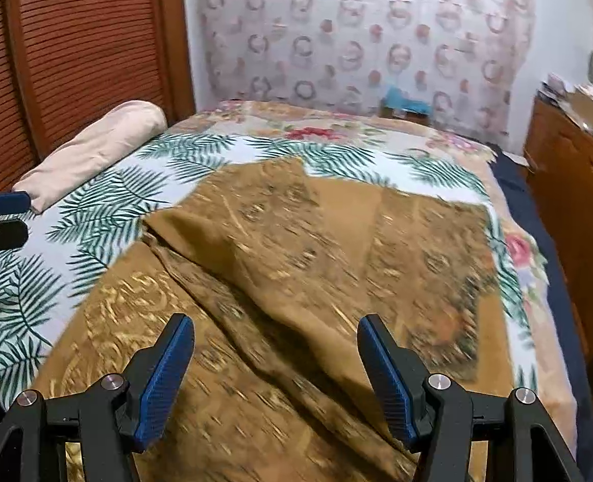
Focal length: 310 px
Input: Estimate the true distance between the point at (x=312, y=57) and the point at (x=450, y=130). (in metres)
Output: They're about 1.006 m apart.
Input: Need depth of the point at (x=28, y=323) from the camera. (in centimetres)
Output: Around 19.7 cm.
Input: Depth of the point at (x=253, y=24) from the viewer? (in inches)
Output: Approximately 71.0 in.
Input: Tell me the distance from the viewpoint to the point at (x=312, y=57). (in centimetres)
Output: Roughly 184.9 cm.
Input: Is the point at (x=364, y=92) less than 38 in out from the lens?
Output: No.
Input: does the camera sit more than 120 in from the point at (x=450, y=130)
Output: No.
